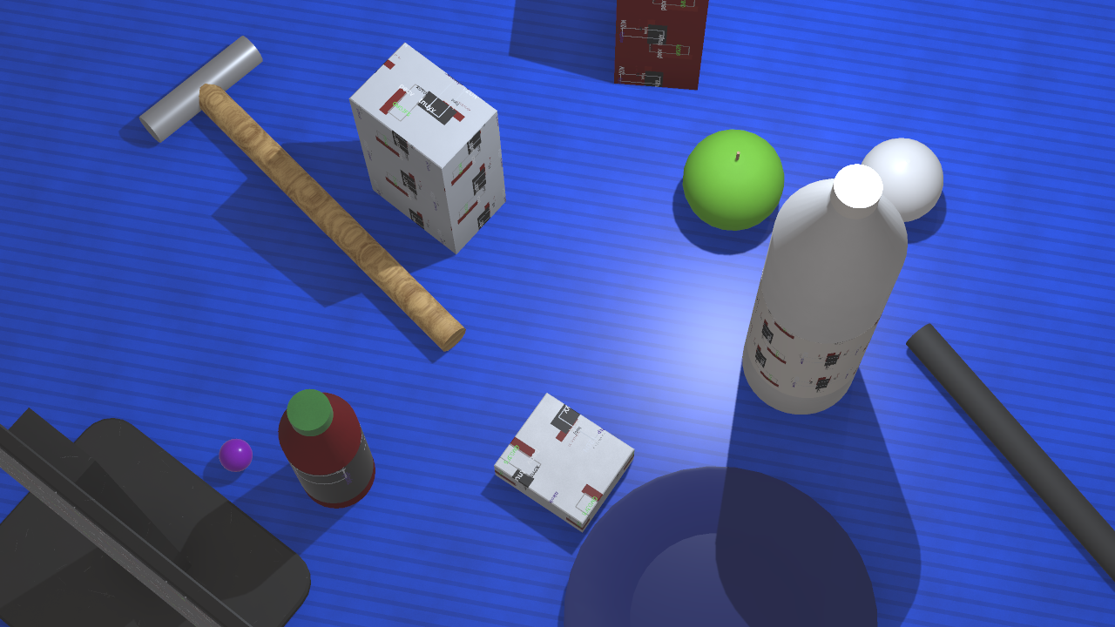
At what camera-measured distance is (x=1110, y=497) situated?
4.221 feet

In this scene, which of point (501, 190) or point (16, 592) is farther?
point (501, 190)

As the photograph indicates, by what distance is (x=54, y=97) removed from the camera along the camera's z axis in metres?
1.43

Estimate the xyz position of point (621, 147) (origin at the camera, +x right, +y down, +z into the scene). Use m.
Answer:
(0.053, -0.137, 1.402)

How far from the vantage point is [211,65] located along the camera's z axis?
1.41 m

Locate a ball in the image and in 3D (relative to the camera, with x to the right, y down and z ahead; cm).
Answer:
(235, 455), at (-24.3, 10.7, 128.3)

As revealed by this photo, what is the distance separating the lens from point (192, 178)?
55.01 inches

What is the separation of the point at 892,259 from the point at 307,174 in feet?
1.67

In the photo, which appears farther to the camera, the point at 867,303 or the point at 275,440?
the point at 275,440

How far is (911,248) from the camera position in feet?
4.48

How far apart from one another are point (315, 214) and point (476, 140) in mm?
182

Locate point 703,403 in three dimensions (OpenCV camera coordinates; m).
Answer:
(0.113, 0.070, 1.319)

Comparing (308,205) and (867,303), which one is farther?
(308,205)

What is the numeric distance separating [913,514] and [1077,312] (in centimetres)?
21.7

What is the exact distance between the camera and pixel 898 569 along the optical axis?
126.9cm

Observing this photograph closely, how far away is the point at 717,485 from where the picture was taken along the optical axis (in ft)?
4.20

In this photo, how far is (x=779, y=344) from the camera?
1.21 m

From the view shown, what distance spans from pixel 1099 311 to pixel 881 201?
13.92 inches
